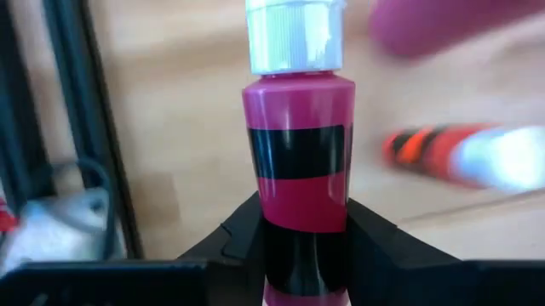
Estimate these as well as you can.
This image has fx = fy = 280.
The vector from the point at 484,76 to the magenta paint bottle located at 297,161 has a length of 0.215 metres.
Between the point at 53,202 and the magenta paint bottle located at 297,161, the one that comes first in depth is the magenta paint bottle located at 297,161.
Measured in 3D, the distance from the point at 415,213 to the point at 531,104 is 0.122 metres.
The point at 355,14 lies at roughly 0.205 metres from the camera.
